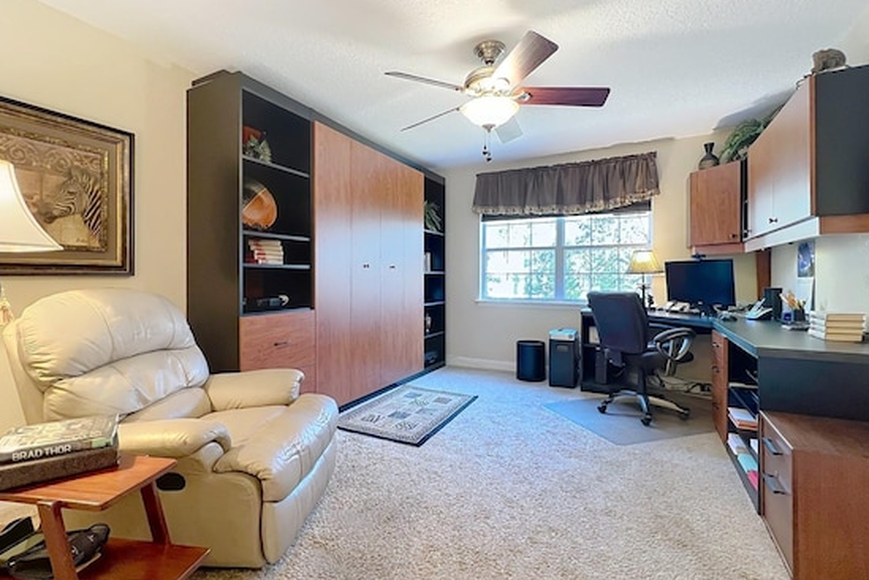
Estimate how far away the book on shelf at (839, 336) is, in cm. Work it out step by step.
Endpoints: (807, 332), (863, 336)
Actual size ≈ 26.5 cm
Apparent size = √((863 − 807)² + (336 − 332)²) = 56 px
Focal length ≈ 420 px
Depth = focal length × actual size / apparent size = 420 × 26.5 / 56 = 198.8 cm
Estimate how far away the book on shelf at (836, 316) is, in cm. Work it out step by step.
Endpoints: (808, 315), (865, 318)
Actual size ≈ 26.7 cm
Apparent size = √((865 − 808)² + (318 − 315)²) = 57 px
Depth = focal length × actual size / apparent size = 420 × 26.7 / 57 = 196.7 cm
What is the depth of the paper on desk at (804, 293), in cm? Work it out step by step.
Endpoints: (807, 277), (807, 310)
Actual size ≈ 22.0 cm
Apparent size = 310 − 277 = 33 px
Depth = focal length × actual size / apparent size = 420 × 22.0 / 33 = 280.0 cm
